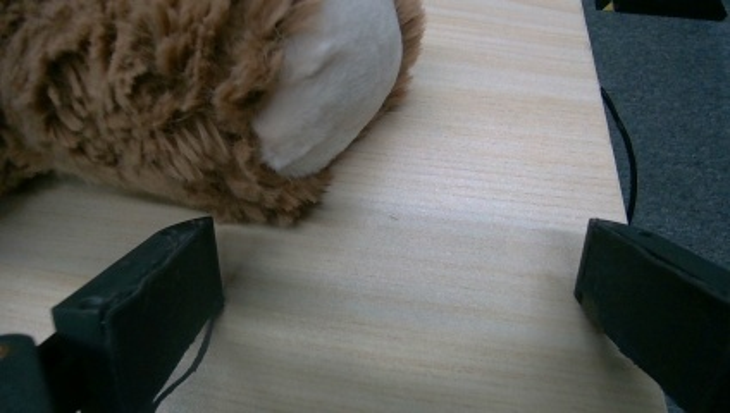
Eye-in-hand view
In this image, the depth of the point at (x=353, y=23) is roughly 79mm.
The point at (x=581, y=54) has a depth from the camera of 138mm.
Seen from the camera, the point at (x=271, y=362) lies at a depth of 90mm.
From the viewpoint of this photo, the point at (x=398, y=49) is 97mm away.
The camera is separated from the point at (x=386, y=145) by 119mm.
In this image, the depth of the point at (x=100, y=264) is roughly 101mm.
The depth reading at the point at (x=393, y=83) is 106mm.
